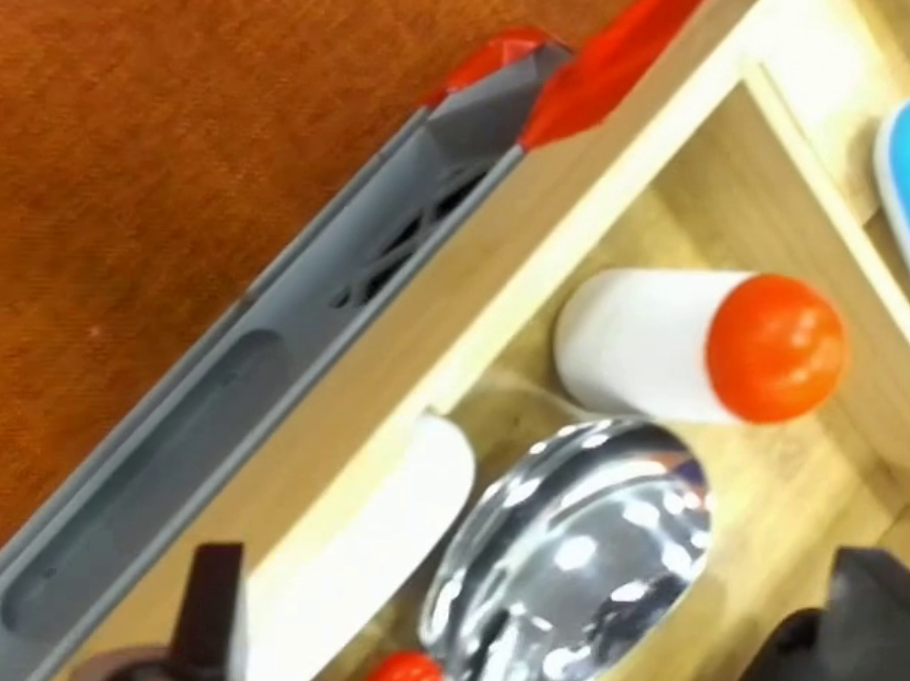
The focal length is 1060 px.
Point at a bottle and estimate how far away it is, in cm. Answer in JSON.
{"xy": [640, 344], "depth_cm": 22.3}
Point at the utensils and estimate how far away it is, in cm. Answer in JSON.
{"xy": [585, 567], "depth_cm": 23.0}
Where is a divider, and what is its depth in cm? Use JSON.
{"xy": [889, 365], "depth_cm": 25.6}
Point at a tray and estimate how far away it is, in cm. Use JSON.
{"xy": [453, 305], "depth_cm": 21.0}
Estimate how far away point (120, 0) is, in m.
0.31
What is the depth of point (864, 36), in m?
0.26
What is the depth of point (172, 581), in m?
0.21
